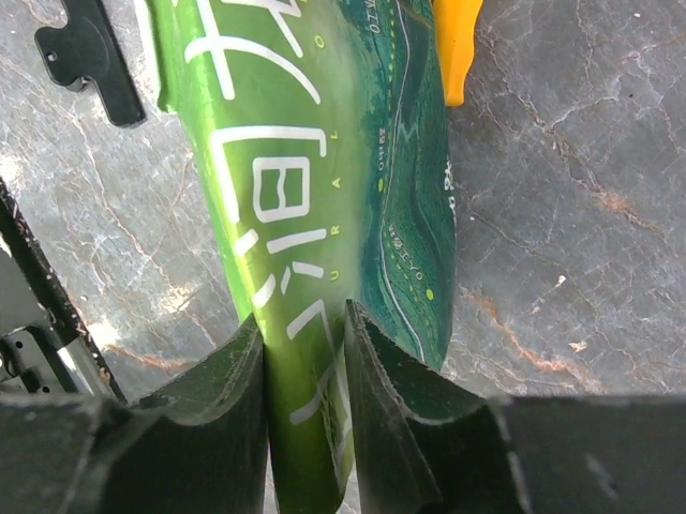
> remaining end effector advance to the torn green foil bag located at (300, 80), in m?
0.031
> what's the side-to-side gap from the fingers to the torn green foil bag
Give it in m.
0.002 to the left
